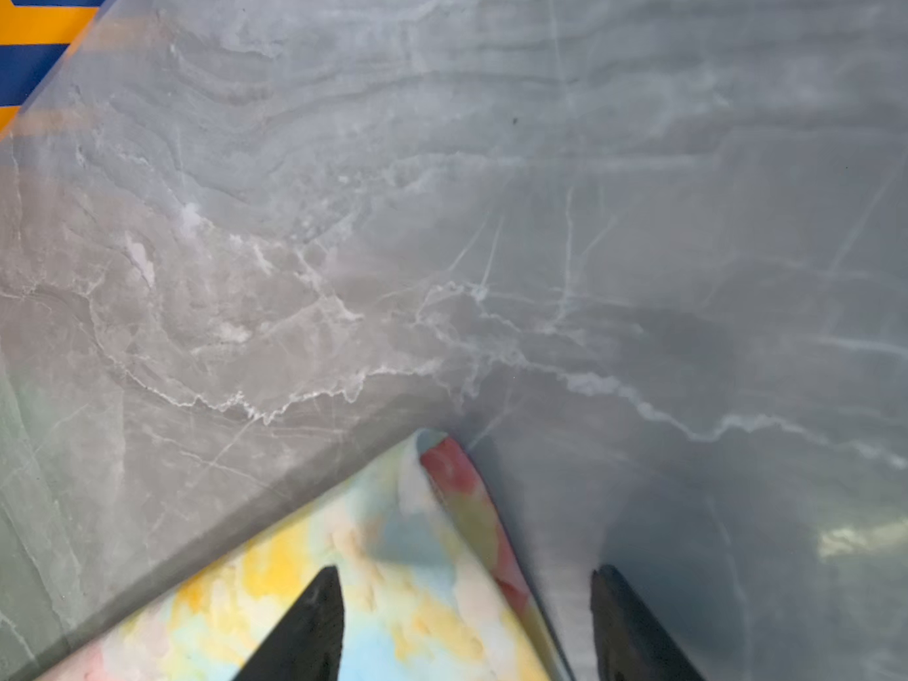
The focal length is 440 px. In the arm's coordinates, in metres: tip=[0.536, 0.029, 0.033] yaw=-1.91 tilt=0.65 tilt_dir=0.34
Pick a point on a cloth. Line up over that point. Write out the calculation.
Cloth: pixel (453, 670)
Spot straight below the gripper: (471, 578)
Gap right in the image ≈ -0.007 m
Gap up in the image ≈ -0.024 m
Image right, in the arm's axes = (cos(yaw), sin(yaw)) = (cos(-1.91), sin(-1.91)) = (-0.333, -0.943)
Image up, in the arm's axes = (-sin(yaw), cos(yaw)) = (0.943, -0.333)
Move = gap right · image right + gap up · image up = -0.007 · (-0.333, -0.943) + (-0.024) · (0.943, -0.333) = (-0.020, 0.015) m
Goal = tip + move = (0.536, 0.029) + (-0.020, 0.015) = (0.516, 0.044) m
Length of the move = √((-0.020)² + 0.015²) = 0.025 m
Lined up before moving (within 0.02 m)? 0.025 ≥ 0.02, so no
